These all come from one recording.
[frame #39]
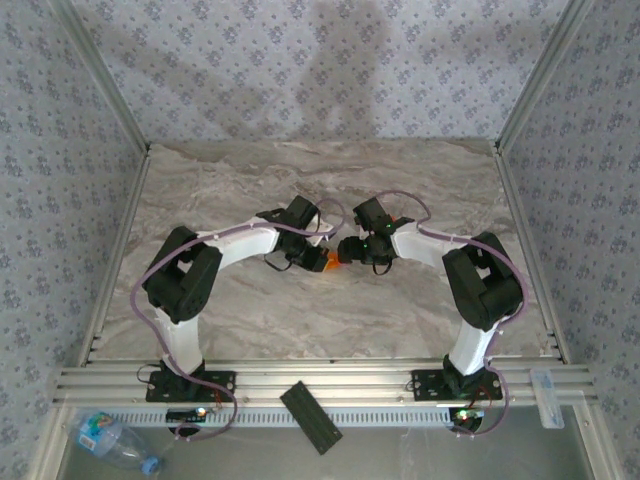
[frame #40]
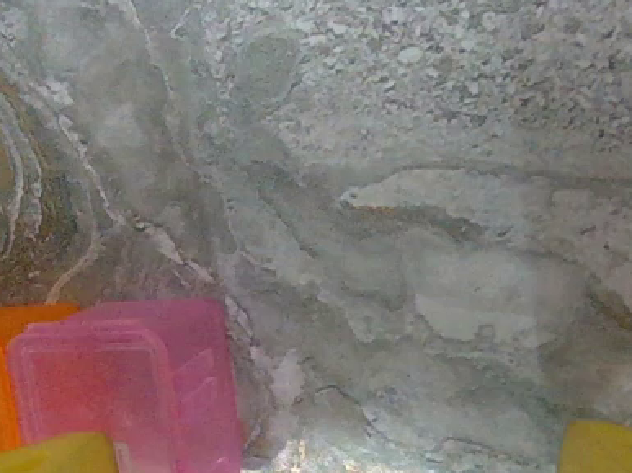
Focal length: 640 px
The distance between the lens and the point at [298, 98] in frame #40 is ten centimetres.
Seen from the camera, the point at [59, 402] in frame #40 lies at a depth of ten centimetres.
